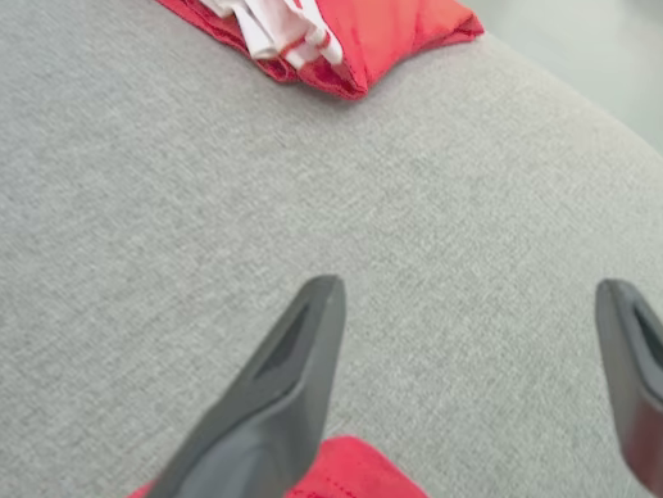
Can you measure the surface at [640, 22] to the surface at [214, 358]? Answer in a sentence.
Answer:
The distance of the surface at [640, 22] from the surface at [214, 358] is about 215.0 cm.
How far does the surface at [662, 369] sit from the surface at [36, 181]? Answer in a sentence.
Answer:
A string stretched from the surface at [36, 181] to the surface at [662, 369] would measure 20.7 cm.
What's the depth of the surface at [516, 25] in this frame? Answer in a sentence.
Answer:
Seen from the camera, the surface at [516, 25] lies at a depth of 162.8 cm.
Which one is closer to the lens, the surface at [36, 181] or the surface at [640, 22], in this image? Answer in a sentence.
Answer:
When the surface at [36, 181] and the surface at [640, 22] are compared by distance to the camera, the closer is the surface at [36, 181].
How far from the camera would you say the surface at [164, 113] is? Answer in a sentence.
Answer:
The camera sees the surface at [164, 113] at a depth of 27.2 cm.
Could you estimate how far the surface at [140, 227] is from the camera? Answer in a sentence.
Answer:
The camera is separated from the surface at [140, 227] by 22.3 cm.
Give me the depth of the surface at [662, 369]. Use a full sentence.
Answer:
The camera's distance to the surface at [662, 369] comes out to 7.8 cm.
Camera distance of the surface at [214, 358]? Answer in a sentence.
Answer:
The surface at [214, 358] appears at a camera distance of 19.7 cm.
